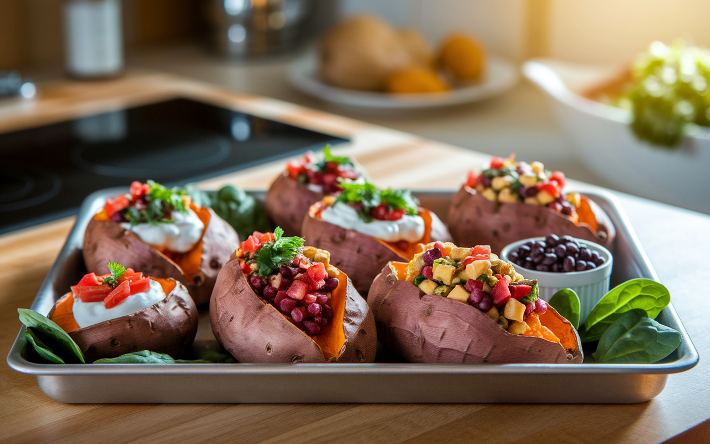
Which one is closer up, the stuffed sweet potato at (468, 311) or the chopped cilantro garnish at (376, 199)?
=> stuffed sweet potato
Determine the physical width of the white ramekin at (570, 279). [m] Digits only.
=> 0.081
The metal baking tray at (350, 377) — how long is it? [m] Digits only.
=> 0.423
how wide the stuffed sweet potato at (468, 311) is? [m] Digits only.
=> 0.076
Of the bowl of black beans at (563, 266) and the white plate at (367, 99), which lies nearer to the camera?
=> bowl of black beans
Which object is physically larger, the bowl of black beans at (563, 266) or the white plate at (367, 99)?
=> white plate
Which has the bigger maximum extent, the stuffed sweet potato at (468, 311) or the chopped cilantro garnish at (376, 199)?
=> stuffed sweet potato
